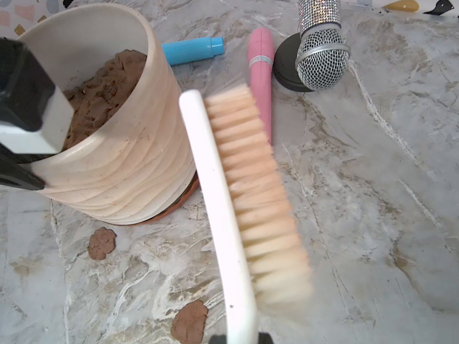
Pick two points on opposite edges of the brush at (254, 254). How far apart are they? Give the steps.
Actual size ≈ 3.1 cm
Opposite edges: (217, 260), (303, 248)
Apparent size = √((303 - 217)² + (260 - 248)²) = 87 px
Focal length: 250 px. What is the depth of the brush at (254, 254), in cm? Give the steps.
Depth = focal length × actual size / apparent size = 250 × 3.1 / 87 = 8.9 cm
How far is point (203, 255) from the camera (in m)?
0.334
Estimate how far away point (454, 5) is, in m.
0.410
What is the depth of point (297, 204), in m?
0.336
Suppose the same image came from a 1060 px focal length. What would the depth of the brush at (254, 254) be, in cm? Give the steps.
Depth = focal length × actual size / apparent size = 1060 × 3.1 / 87 = 37.8 cm
